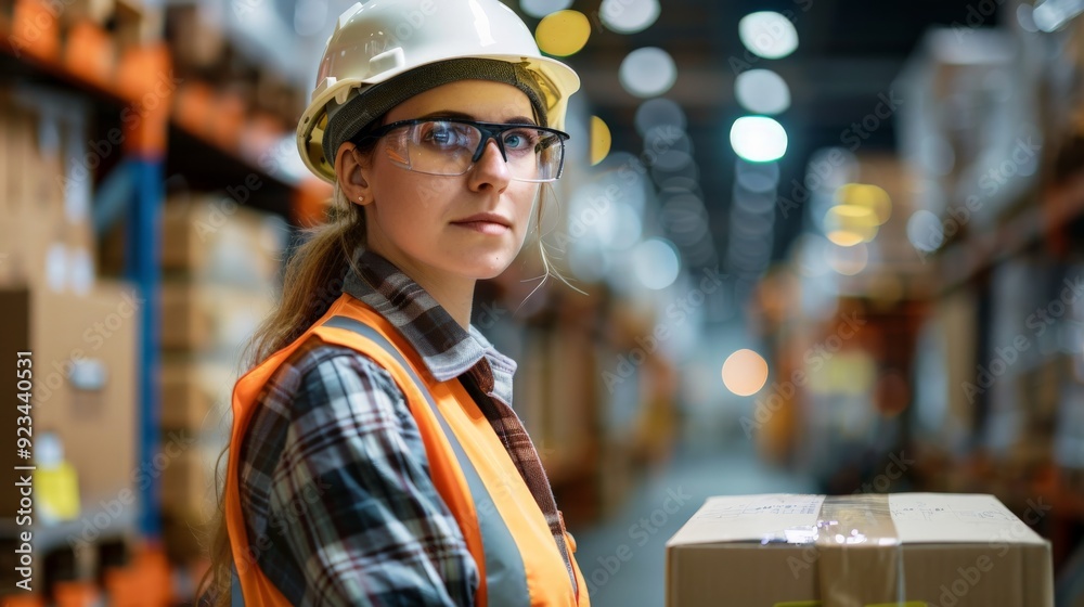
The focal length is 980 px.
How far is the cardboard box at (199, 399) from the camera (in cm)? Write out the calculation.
Endpoints: (160, 376), (237, 376)
Physical size ~ 29.8 cm
Apparent size = 237 - 160 = 77 px
Distance = focal length * physical size / apparent size = 980 * 29.8 / 77 = 379.3 cm
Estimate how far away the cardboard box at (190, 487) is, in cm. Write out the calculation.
Endpoints: (193, 443), (193, 522)
Physical size ~ 30.7 cm
Apparent size = 522 - 443 = 79 px
Distance = focal length * physical size / apparent size = 980 * 30.7 / 79 = 380.8 cm
